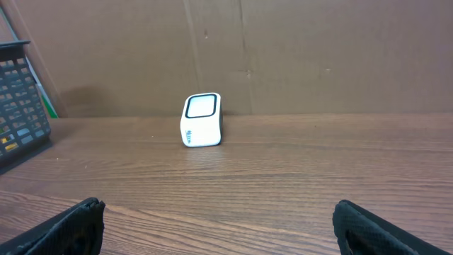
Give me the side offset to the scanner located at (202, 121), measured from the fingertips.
Measured left/right from the fingertips, the scanner located at (202, 121) sits 52 millimetres to the left.
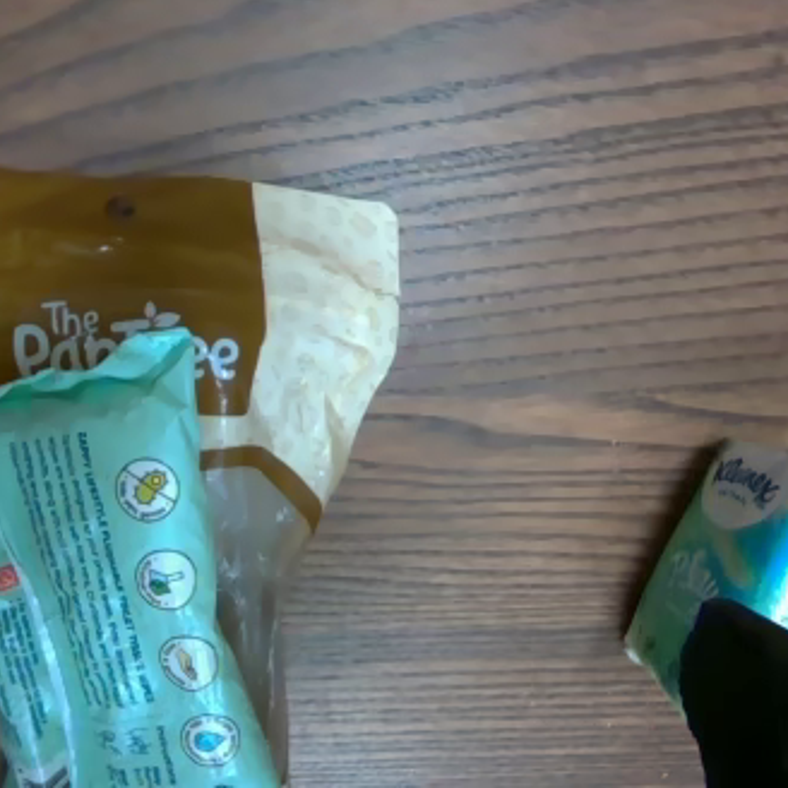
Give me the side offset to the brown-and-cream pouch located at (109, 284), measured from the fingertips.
Measured left/right from the fingertips, the brown-and-cream pouch located at (109, 284) sits 45 millimetres to the left.
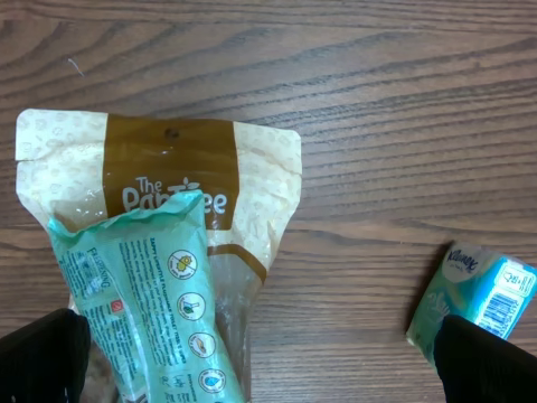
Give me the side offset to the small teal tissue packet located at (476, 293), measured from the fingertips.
Measured left/right from the fingertips, the small teal tissue packet located at (476, 293) sits 119 millimetres to the right.
